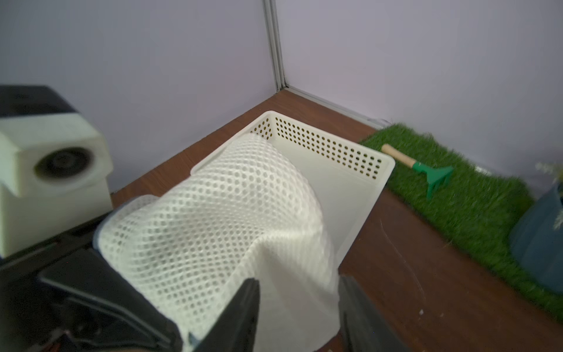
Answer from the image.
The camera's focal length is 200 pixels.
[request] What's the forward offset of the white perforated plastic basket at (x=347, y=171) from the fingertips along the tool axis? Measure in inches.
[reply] About 14 in.
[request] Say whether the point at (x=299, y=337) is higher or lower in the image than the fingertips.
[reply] Lower.
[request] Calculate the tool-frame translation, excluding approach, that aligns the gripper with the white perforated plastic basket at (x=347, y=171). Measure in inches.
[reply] Right by 5 in; down by 4 in.
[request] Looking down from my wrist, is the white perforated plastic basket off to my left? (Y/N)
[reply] N.
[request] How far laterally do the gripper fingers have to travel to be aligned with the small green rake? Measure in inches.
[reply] Right by 12 in.
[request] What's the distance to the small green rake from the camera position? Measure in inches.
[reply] About 16 in.
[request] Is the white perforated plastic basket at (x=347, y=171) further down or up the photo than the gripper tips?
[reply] Up.
